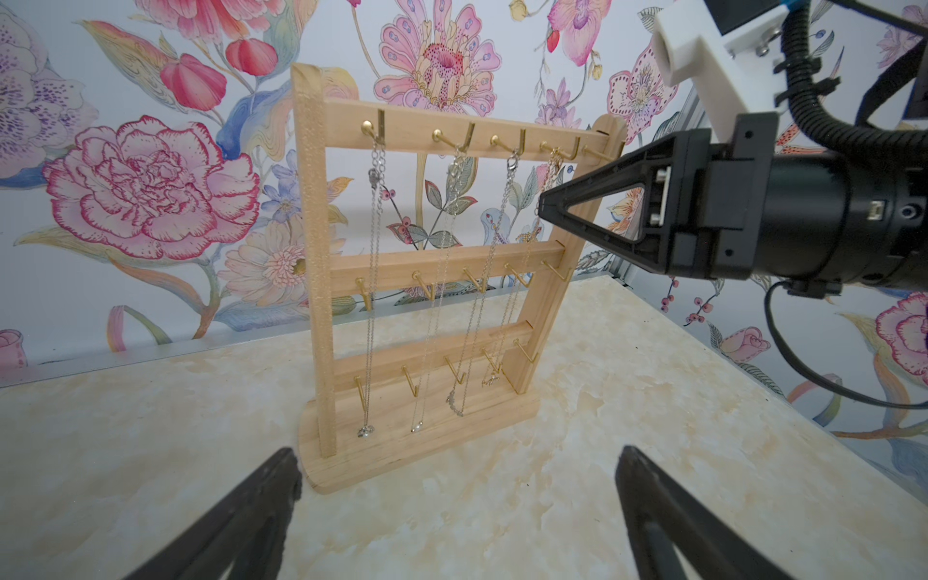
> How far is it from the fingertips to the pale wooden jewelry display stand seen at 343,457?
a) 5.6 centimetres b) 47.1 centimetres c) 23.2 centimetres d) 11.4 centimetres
c) 23.2 centimetres
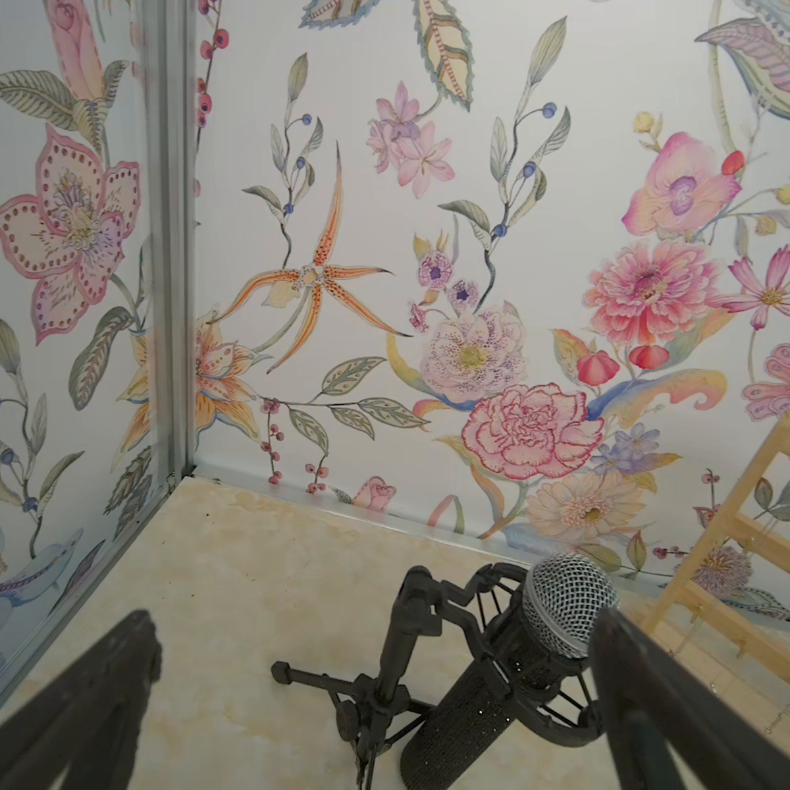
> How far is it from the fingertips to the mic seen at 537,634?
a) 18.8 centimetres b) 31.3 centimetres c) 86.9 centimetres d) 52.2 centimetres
a) 18.8 centimetres
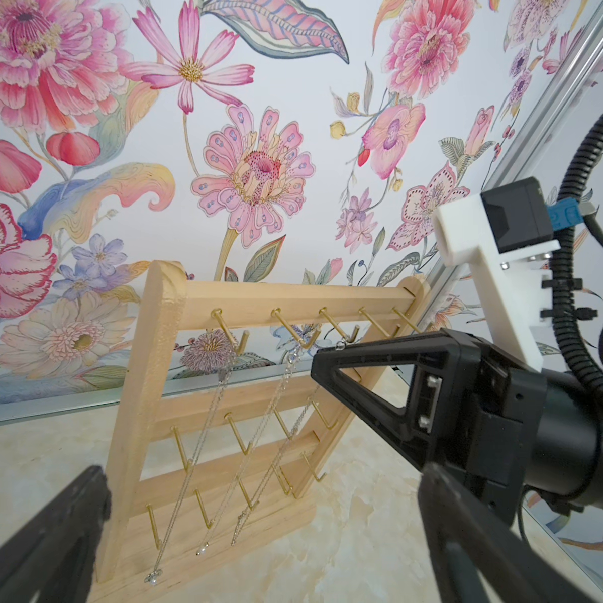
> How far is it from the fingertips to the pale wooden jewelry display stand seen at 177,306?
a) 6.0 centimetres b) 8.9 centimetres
b) 8.9 centimetres
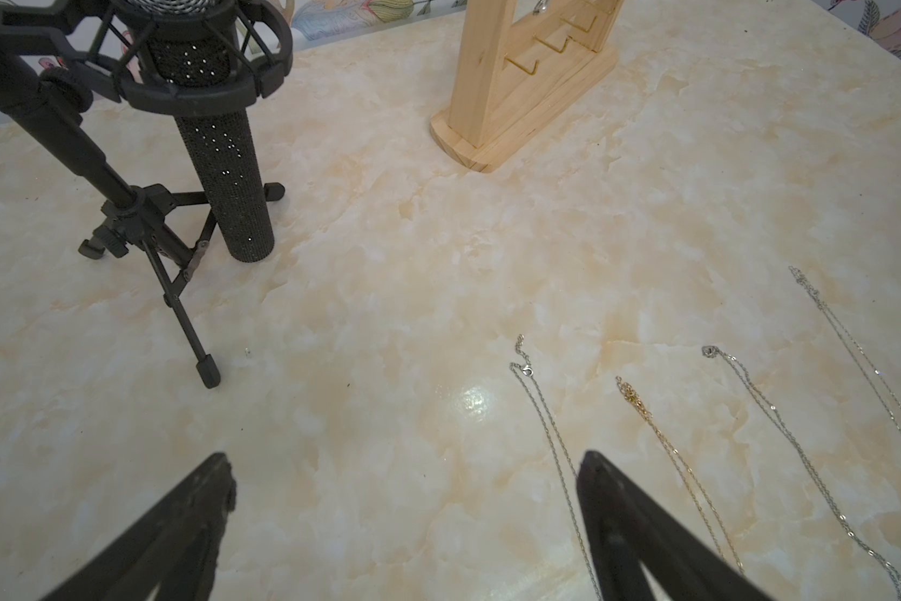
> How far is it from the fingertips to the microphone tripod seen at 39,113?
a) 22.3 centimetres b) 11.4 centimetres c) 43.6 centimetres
a) 22.3 centimetres
